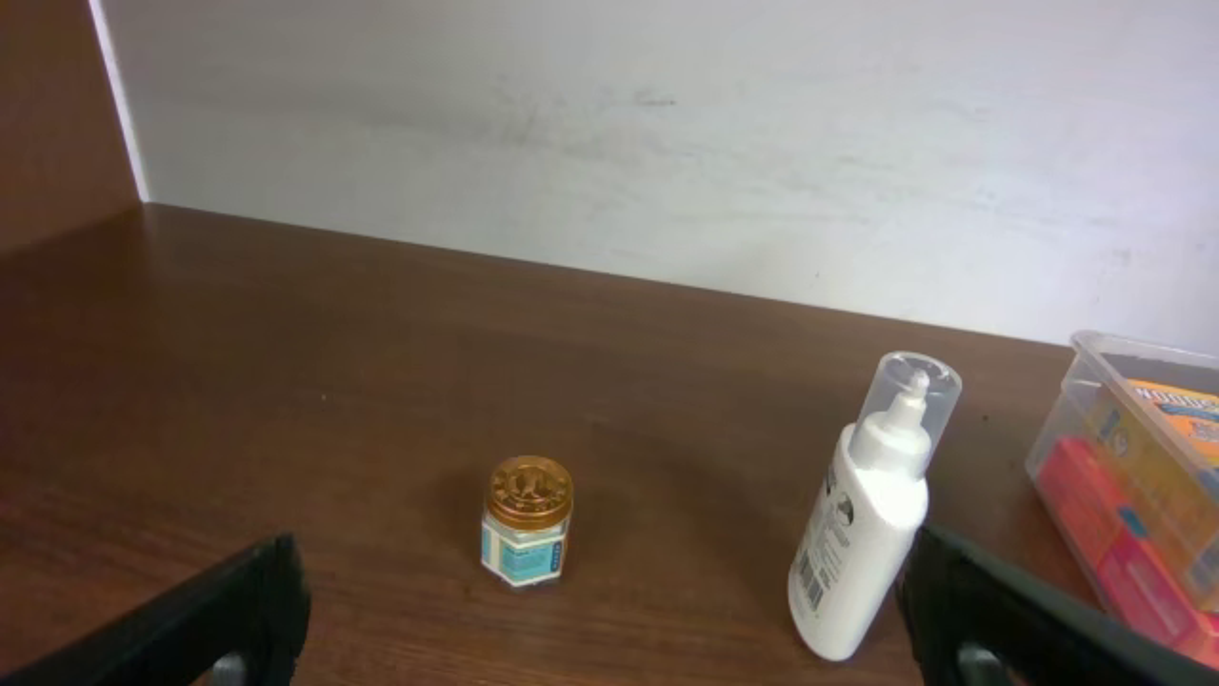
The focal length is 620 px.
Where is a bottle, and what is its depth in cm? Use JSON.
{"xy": [869, 511], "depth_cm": 23.1}
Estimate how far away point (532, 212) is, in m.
0.627
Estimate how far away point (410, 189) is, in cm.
63.2
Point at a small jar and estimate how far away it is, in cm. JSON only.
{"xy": [526, 515], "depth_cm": 26.9}
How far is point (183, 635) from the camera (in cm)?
6.8
